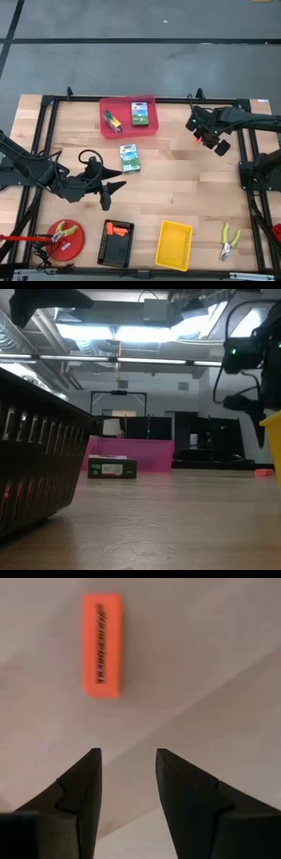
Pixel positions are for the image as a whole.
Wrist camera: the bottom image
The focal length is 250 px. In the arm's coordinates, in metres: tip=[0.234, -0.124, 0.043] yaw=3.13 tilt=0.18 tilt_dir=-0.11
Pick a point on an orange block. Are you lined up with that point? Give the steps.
Orange block: pixel (102, 644)
Where the gripper would land: (141, 717)
Offset right in the picture ≈ -0.024 m
Offset up in the picture ≈ 0.044 m
Picture right, in the arm's axes = (cos(yaw), sin(yaw)) = (cos(3.13), sin(3.13)) = (-1.000, 0.012)
Picture up, in the arm's axes = (-sin(yaw), cos(yaw)) = (-0.012, -1.000)
Move = offset right * picture right + offset up * picture up = -0.024 * (-1.000, 0.012) + 0.044 * (-0.012, -1.000) = (0.023, -0.044) m
New position = tip + move = (0.234, -0.124) + (0.023, -0.044) = (0.257, -0.168) m
Length of the move = sqrt(0.023^2 + (-0.044)^2) = 0.050 m
Lined up (within 0.02 m)? 0.050 >= 0.02, so no
